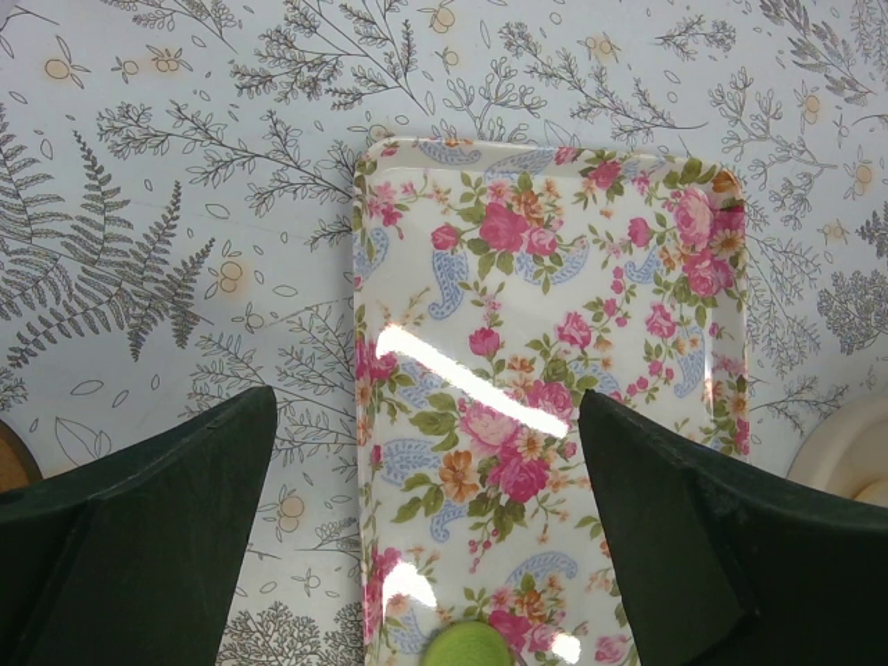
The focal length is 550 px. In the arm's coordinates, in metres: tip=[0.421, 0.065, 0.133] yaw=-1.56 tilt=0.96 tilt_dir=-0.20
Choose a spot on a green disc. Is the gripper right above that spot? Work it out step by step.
Green disc: pixel (466, 644)
Where the gripper would land: (366, 389)
Gap right in the image ≈ 0.053 m
Gap up in the image ≈ -0.124 m
Image right, in the arm's axes = (cos(yaw), sin(yaw)) = (cos(-1.56), sin(-1.56)) = (0.011, -1.000)
Image up, in the arm's axes = (-sin(yaw), cos(yaw)) = (1.000, 0.011)
Move = gap right × image right + gap up × image up = 0.053 × (0.011, -1.000) + (-0.124) × (1.000, 0.011) = (-0.123, -0.054) m
New position = tip + move = (0.421, 0.065) + (-0.123, -0.054) = (0.298, 0.011) m
Length of the move = √((-0.123)² + (-0.054)²) = 0.134 m
Lined up (within 0.02 m)? 0.134 ≥ 0.02, so no
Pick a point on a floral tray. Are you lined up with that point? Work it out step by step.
Floral tray: pixel (529, 276)
Where the gripper would land: (366, 389)
Gap right in the image ≈ 0.084 m
Gap up in the image ≈ 0.056 m
Image right, in the arm's axes = (cos(yaw), sin(yaw)) = (cos(-1.56), sin(-1.56)) = (0.011, -1.000)
Image up, in the arm's axes = (-sin(yaw), cos(yaw)) = (1.000, 0.011)
Move = gap right × image right + gap up × image up = 0.084 × (0.011, -1.000) + 0.056 × (1.000, 0.011) = (0.057, -0.083) m
New position = tip + move = (0.421, 0.065) + (0.057, -0.083) = (0.478, -0.018) m
Length of the move = √(0.057² + (-0.083)²) = 0.101 m
Lined up (within 0.02 m)? 0.101 ≥ 0.02, so no
